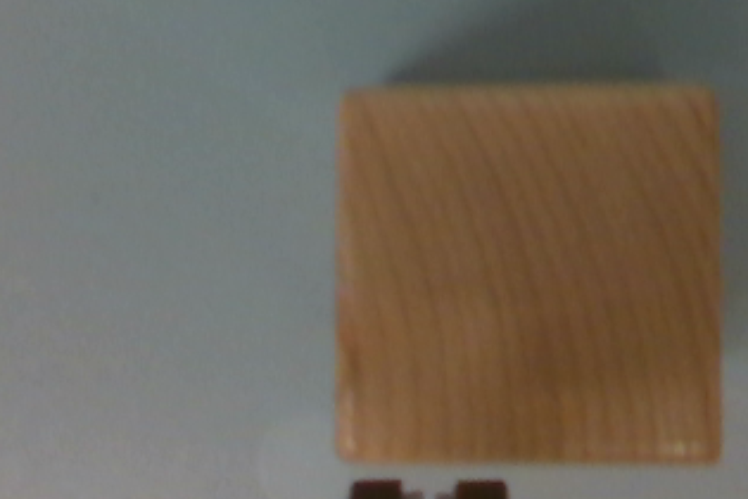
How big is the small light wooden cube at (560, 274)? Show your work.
Actual size ≈ 4.3 cm
Opposite edges: (338, 274), (720, 274)
Size in pixels = 720 - 338 = 382 px
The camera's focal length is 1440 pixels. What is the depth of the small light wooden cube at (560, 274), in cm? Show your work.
Distance from the camera = focal length · actual size / size in pixels = 1440 · 4.3 / 382 = 16.2 cm
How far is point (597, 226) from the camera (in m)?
0.164
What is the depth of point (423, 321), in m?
0.165
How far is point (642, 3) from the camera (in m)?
0.210
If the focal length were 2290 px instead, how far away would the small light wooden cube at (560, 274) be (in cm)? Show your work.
Distance from the camera = focal length · actual size / size in pixels = 2290 · 4.3 / 382 = 25.8 cm
